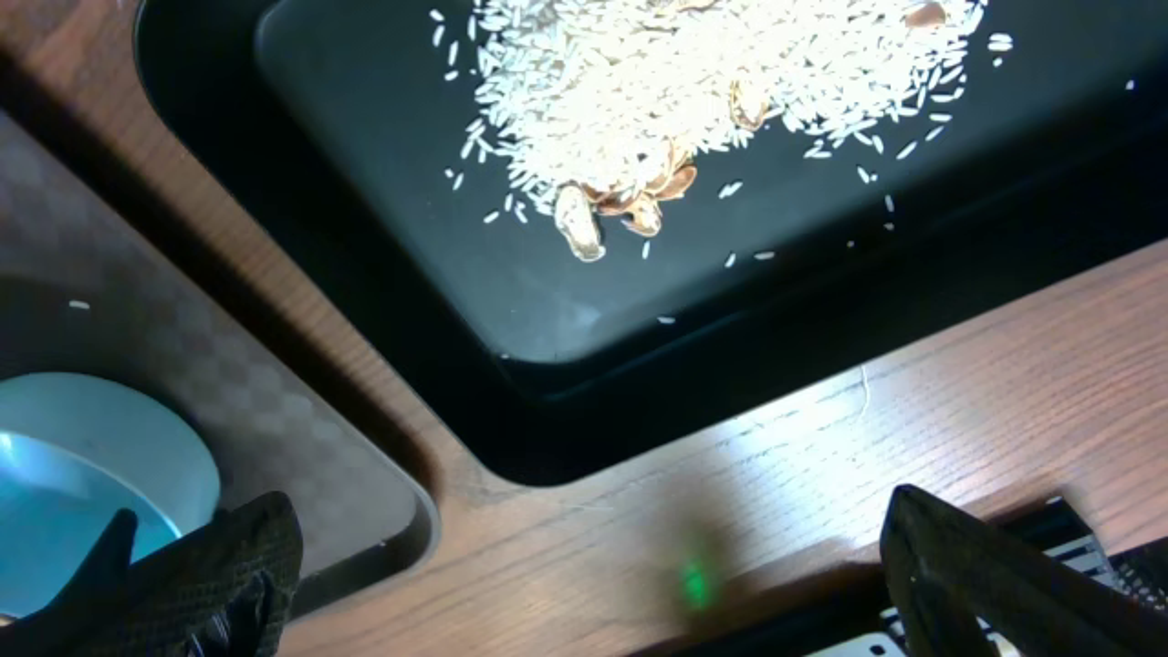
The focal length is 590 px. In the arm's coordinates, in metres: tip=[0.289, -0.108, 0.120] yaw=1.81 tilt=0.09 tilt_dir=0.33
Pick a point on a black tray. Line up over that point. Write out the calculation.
Black tray: pixel (302, 97)
Where the gripper would land: (577, 243)
Offset right in the image ≈ -0.086 m
Offset up in the image ≈ 0.048 m
Image right, in the arm's axes = (cos(yaw), sin(yaw)) = (cos(1.81), sin(1.81)) = (-0.237, 0.972)
Image up, in the arm's axes = (-sin(yaw), cos(yaw)) = (-0.972, -0.237)
Move = offset right · image right + offset up · image up = -0.086 · (-0.237, 0.972) + 0.048 · (-0.972, -0.237) = (-0.026, -0.095) m
Target = tip + move = (0.289, -0.108) + (-0.026, -0.095) = (0.263, -0.203) m
Distance to move = √((-0.026)² + (-0.095)²) = 0.098 m
Lined up to begin with (within 0.02 m)? 0.098 ≥ 0.02, so no
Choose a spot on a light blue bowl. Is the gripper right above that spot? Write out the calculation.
Light blue bowl: pixel (103, 455)
Where the gripper would land: (577, 243)
Offset right in the image ≈ -0.175 m
Offset up in the image ≈ -0.073 m
Image right, in the arm's axes = (cos(yaw), sin(yaw)) = (cos(1.81), sin(1.81)) = (-0.237, 0.972)
Image up, in the arm's axes = (-sin(yaw), cos(yaw)) = (-0.972, -0.237)
Move = offset right · image right + offset up · image up = -0.175 · (-0.237, 0.972) + (-0.073) · (-0.972, -0.237) = (0.112, -0.153) m
Target = tip + move = (0.289, -0.108) + (0.112, -0.153) = (0.401, -0.261) m
Distance to move = √(0.112² + (-0.153)²) = 0.190 m
Lined up (within 0.02 m)? 0.190 ≥ 0.02, so no
